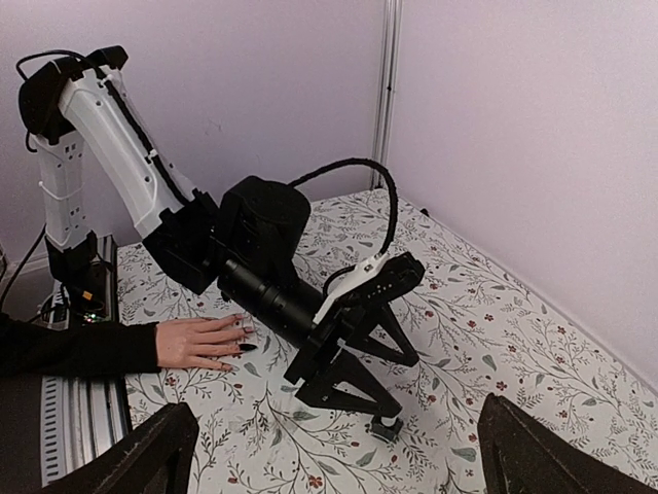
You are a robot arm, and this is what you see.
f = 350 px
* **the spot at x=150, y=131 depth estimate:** 64.8 cm
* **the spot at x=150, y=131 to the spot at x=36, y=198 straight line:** 29.8 cm
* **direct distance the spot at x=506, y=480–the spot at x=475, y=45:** 75.1 cm
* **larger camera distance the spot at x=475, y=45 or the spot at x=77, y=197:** the spot at x=475, y=45
